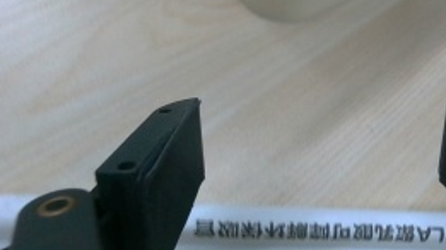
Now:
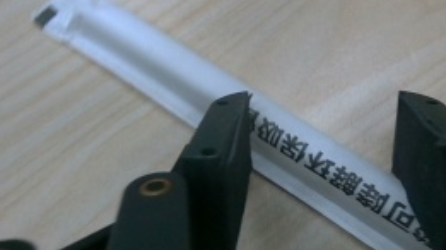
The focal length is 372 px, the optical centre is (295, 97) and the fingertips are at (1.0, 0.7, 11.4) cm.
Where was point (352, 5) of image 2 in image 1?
[99, 40]
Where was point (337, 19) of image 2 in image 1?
[85, 49]
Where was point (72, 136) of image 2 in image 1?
out of view
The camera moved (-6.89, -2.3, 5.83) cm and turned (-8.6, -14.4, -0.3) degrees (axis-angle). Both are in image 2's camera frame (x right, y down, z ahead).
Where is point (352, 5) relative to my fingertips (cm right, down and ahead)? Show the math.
Match in image 1: (99, 40)
Lens distortion: small
With the camera's turn undone = (99, 40) rotated by (8.6, 14.4, 0.3) degrees = (203, -12)
Shift in x = 203 - 352 = -149 px
Pixels from centre = 203 - 295 = -92 px
Depth = (focal length * move right - pixels from centre * move ahead) / shift = (372 * (-6.89) - (-92) * 5.83) / (-149) = (-2563.08 - (-536.36)) / (-149) = -2026.72 / (-149) = 13.6 cm
Right of the camera = (x - centre x) * depth / focal length = (352 - 295) * 13.6 / 372 = 2.1 cm
Down from the camera = (y - centre y) * depth / focal length = (5 - 97) * 13.6 / 372 = -3.4 cm
From the fingertips = (right, down, depth) - fingertips = (2.1, -3.4, 13.6) - (1.0, 0.7, 11.4) = (1.1, -4.1, 2.2) cm
Is that point where the fingertips would close? no
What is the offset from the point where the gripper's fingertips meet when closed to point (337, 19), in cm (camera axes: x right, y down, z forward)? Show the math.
Match in image 1: (85, 49)
Lens distortion: small
With the camera's turn undone = (85, 49) rotated by (8.6, 14.4, 0.3) degrees = (191, -3)
Shift in x = 191 - 337 = -146 px
Pixels from centre = 191 - 295 = -104 px
Depth = (focal length * move right - pixels from centre * move ahead) / shift = (372 * (-6.89) - (-104) * 5.83) / (-146) = (-2563.08 - (-606.32)) / (-146) = -1956.76 / (-146) = 13.4 cm
Right of the camera = (x - centre x) * depth / focal length = (337 - 295) * 13.4 / 372 = 1.5 cm
Down from the camera = (y - centre y) * depth / focal length = (19 - 97) * 13.4 / 372 = -2.8 cm
From the fingertips = (right, down, depth) - fingertips = (1.5, -2.8, 13.4) - (1.0, 0.7, 11.4) = (0.5, -3.5, 2.0) cm
Is that point where the fingertips would close? no
